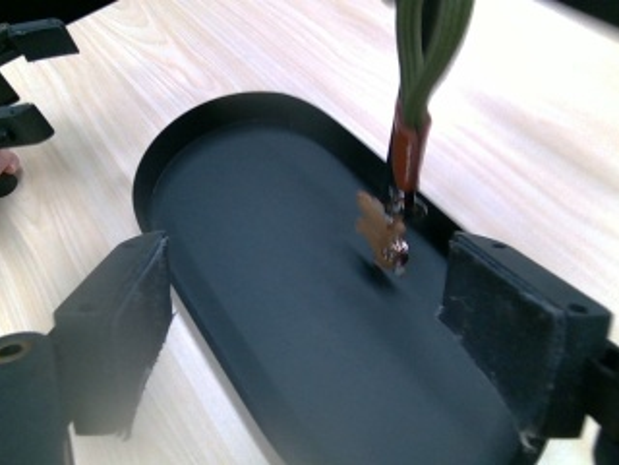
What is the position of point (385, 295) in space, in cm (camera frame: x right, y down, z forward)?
(4.6, 3.8, 26.2)

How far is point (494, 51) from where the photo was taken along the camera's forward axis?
0.38 m

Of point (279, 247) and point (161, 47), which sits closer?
point (279, 247)

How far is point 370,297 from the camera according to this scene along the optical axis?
0.860ft

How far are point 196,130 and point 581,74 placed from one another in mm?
313

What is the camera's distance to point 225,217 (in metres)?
0.29

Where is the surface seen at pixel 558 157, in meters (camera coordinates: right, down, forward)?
(0.176, -0.053, 0.316)

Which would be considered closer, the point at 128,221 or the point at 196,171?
the point at 128,221

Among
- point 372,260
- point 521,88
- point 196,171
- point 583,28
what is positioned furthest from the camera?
point 583,28

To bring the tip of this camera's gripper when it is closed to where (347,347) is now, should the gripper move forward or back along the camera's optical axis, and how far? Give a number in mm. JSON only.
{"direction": "forward", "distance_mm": 134}

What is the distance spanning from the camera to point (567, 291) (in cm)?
7.2

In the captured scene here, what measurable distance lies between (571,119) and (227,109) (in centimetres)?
26.1

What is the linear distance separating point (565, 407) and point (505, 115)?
12.41 inches

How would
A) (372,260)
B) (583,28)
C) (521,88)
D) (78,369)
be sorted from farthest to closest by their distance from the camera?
(583,28) → (521,88) → (372,260) → (78,369)

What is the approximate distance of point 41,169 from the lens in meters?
0.33

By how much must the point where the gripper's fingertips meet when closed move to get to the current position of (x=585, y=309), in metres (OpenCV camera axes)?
(0.044, 0.005, -0.045)

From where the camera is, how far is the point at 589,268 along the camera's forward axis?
0.27 metres

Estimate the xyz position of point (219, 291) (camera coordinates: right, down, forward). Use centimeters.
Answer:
(-5.8, 3.8, 26.7)

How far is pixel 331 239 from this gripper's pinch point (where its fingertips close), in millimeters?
172

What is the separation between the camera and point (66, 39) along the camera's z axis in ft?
0.88

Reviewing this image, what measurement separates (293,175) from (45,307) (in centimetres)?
19.4

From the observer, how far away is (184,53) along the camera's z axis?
0.40 metres

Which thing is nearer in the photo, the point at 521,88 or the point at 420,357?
the point at 420,357

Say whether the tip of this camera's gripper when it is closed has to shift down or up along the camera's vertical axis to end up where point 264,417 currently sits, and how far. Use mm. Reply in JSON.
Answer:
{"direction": "down", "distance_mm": 94}

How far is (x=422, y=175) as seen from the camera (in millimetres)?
313

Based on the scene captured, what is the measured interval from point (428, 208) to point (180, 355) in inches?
6.89

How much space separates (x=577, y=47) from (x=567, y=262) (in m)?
0.21
